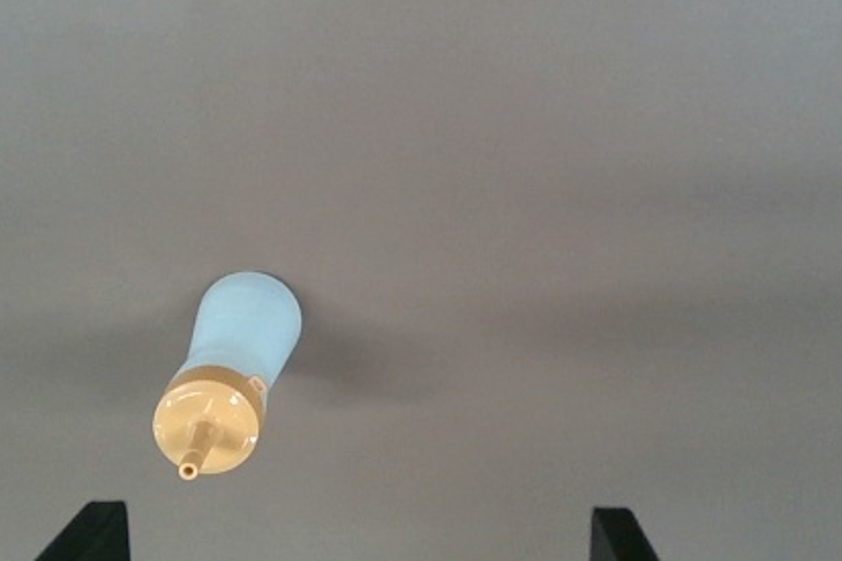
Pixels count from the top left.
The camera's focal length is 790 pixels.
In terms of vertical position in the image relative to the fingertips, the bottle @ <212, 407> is further up.
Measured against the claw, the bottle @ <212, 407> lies left.
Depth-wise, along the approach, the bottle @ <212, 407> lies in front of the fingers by 22.2 cm.
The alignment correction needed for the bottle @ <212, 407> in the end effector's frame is 8.9 cm to the left and 5.1 cm down.
